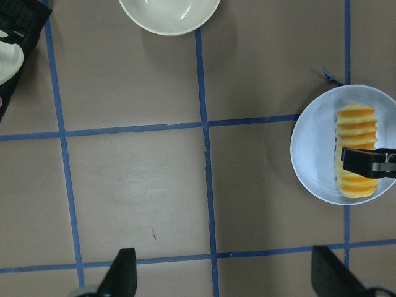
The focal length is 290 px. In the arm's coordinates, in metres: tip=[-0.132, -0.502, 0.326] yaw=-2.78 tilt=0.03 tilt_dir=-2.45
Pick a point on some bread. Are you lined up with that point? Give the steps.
Bread: at (355, 123)
Spot straight below the gripper: (203, 162)
Offset right in the picture: about 0.236 m
Offset up in the picture: about 0.062 m
Picture right, in the arm's axes = (cos(yaw), sin(yaw)) = (cos(-2.78), sin(-2.78)) = (-0.935, -0.354)
Picture up, in the arm's axes = (-sin(yaw), cos(yaw)) = (0.354, -0.935)
Move = offset right * picture right + offset up * picture up = 0.236 * (-0.935, -0.354) + 0.062 * (0.354, -0.935) = (-0.199, -0.142) m
Target = tip + move = (-0.132, -0.502) + (-0.199, -0.142) = (-0.331, -0.644) m
Length of the move = sqrt((-0.199)^2 + (-0.142)^2) = 0.244 m
Lined up (within 0.02 m)? 0.244 >= 0.02, so no
